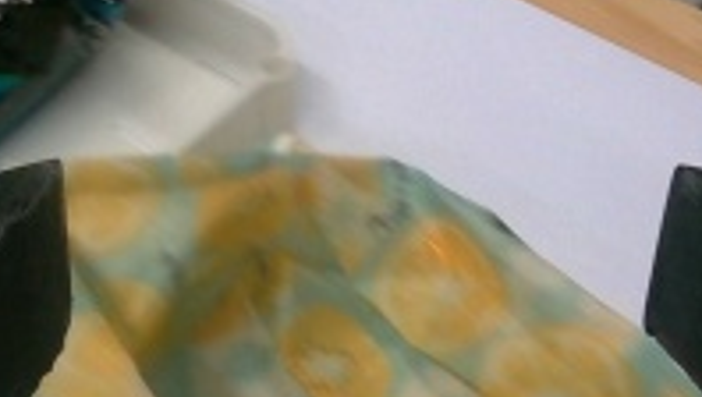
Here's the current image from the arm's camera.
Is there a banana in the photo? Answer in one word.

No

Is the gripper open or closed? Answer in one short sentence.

The gripper is open, with its two dark jaws wide apart.

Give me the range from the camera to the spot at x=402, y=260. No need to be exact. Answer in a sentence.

I'd estimate 278 millimetres.

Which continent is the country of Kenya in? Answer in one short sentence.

Kenya is in Africa.

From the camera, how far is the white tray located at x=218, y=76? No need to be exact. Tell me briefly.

Approximately 368 millimetres.

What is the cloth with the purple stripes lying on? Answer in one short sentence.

The cloth has no purple stripes; it has yellow-orange round shapes on a pale green background.

